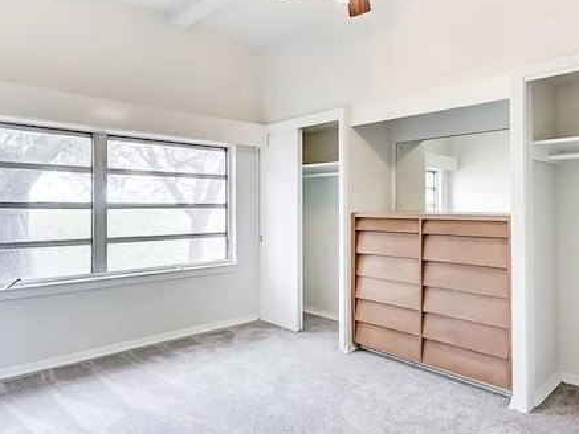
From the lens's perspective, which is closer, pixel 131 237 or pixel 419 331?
pixel 419 331

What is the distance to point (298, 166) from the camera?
4.45 meters

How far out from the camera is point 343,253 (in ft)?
12.9

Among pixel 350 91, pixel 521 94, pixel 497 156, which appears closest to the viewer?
pixel 521 94

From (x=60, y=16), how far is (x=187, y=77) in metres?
1.23

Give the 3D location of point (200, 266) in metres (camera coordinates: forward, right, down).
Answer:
(4.50, -0.92, 0.51)

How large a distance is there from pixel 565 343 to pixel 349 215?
1.90 m

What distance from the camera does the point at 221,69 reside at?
15.2 feet

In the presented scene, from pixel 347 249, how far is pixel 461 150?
1.30 meters

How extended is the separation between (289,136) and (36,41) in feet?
7.83

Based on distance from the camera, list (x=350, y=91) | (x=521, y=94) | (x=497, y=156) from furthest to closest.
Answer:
(x=350, y=91), (x=497, y=156), (x=521, y=94)

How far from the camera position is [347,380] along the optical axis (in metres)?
3.30

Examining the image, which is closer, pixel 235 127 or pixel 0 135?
pixel 0 135

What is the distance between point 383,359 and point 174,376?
1.72m

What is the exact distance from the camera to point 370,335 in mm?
3805

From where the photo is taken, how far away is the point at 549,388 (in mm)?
3087

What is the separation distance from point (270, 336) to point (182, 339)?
868 mm

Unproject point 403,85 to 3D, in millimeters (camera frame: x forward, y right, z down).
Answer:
(3539, 951, -1102)

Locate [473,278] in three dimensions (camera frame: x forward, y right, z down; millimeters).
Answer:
(3089, 1311, 434)

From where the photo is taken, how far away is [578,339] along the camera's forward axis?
10.4ft

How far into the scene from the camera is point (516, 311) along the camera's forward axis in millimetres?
2812

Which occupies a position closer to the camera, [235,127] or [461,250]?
[461,250]

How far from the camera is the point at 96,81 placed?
3.79 metres
